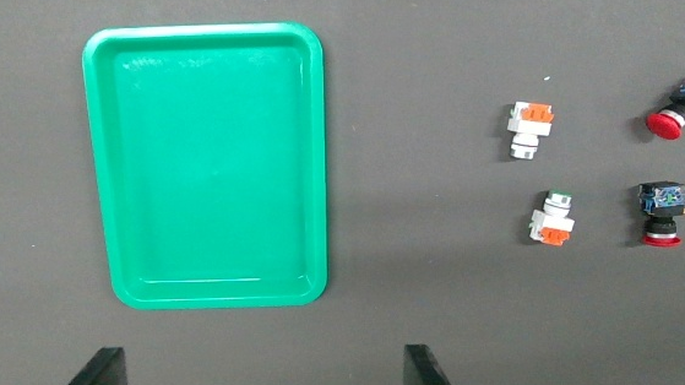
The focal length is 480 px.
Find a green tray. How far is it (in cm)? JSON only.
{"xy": [207, 119], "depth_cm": 56.0}
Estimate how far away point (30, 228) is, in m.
0.59
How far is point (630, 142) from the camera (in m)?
0.57
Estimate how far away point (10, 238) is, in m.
0.60
